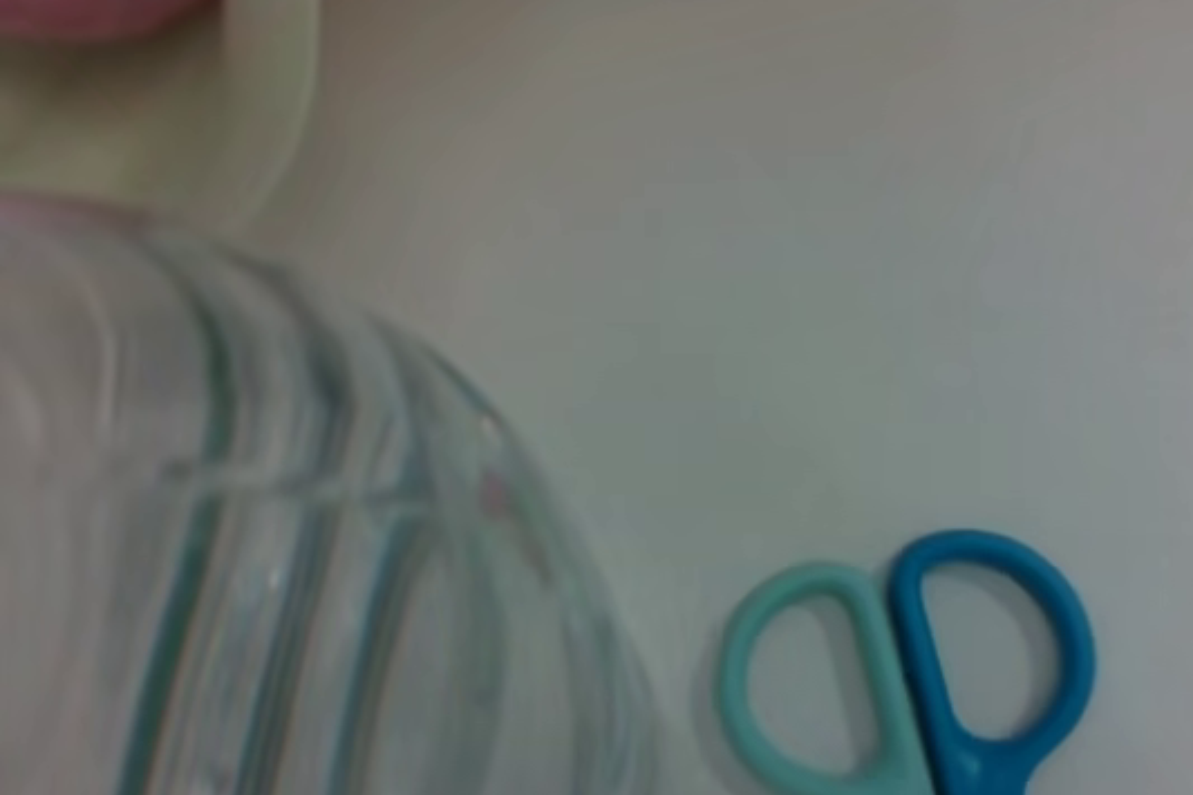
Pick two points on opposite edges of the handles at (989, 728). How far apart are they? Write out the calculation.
Physical size ≈ 2.4 cm
Edges: (926, 745), (1086, 704)
Apparent size = √((1086 − 926)² + (745 − 704)²) = 165 px
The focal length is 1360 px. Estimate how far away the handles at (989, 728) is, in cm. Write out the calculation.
Distance from the camera = focal length × physical size / apparent size = 1360 × 2.4 / 165 = 19.8 cm
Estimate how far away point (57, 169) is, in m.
0.211
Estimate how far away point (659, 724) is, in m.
0.198
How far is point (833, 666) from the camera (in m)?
0.200
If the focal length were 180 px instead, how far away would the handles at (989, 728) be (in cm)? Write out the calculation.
Distance from the camera = focal length × physical size / apparent size = 180 × 2.4 / 165 = 2.6 cm
